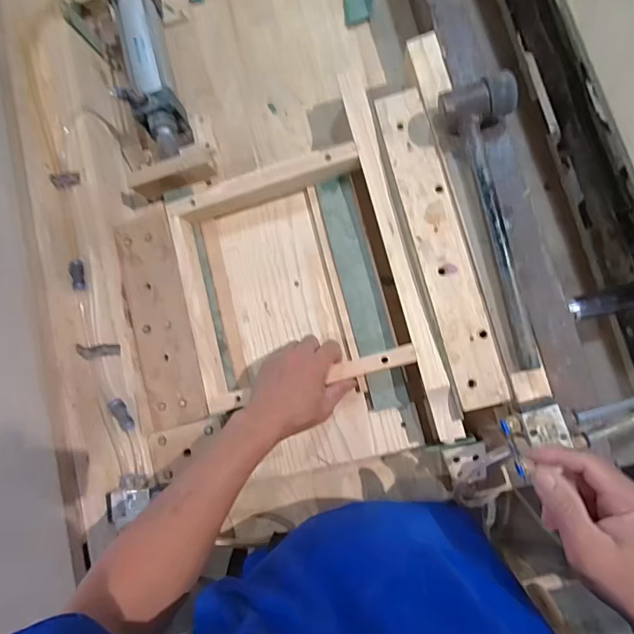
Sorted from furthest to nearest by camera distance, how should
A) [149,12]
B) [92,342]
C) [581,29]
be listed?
1. [149,12]
2. [92,342]
3. [581,29]

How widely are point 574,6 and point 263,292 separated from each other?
489 millimetres

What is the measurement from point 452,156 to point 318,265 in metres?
0.219

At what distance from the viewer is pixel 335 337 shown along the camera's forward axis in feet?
1.930

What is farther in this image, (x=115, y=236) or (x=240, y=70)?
(x=240, y=70)

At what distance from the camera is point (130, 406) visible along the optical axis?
0.550 metres

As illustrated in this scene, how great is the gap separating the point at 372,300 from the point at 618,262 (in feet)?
1.022

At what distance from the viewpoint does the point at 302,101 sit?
64.0cm

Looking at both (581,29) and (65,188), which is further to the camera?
(65,188)

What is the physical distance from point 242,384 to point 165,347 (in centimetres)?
11.3

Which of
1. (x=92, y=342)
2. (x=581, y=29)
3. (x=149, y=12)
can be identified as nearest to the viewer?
(x=581, y=29)

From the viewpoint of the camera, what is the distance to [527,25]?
604 millimetres

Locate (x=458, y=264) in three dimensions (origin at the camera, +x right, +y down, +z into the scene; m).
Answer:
(0.168, -0.063, 0.517)

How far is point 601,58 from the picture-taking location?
46.1 centimetres

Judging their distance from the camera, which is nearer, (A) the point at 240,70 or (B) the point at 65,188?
(B) the point at 65,188

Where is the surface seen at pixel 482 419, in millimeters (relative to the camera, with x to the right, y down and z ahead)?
(215, 133, 566)

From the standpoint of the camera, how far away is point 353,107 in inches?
21.70

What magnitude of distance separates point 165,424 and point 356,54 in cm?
58.3

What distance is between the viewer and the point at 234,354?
60.5 cm

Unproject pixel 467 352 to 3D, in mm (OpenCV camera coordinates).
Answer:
(175, 41, 508)

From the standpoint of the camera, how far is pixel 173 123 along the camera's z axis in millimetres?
620

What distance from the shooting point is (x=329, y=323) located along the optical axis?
59.2cm

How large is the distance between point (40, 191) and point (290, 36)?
1.382ft
